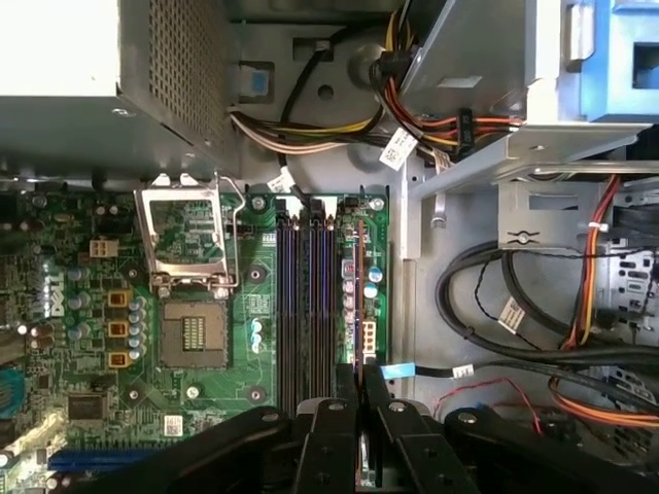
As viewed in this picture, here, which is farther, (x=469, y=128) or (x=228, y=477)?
(x=469, y=128)

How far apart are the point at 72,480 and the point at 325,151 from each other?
0.833 feet

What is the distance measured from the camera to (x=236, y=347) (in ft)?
0.820

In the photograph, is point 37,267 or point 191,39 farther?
point 37,267

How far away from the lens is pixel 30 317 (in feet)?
0.811

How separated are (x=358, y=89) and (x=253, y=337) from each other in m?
0.168

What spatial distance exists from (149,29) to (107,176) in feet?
0.474

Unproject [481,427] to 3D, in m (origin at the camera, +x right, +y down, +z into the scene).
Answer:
(0.038, 0.044, 0.101)

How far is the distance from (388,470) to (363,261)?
155mm

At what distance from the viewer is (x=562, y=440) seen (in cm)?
23.4

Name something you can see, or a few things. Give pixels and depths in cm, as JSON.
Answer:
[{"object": "open processor socket", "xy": [189, 334], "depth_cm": 24.8}]

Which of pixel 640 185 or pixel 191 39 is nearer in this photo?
pixel 191 39

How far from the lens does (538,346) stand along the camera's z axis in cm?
26.2

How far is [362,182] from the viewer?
0.259 m

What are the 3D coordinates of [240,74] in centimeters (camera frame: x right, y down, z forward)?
(-5.6, -11.0, 25.3)

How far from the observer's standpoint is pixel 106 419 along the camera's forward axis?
0.250 m

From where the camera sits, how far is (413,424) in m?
0.105

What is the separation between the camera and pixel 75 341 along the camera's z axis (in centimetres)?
24.8
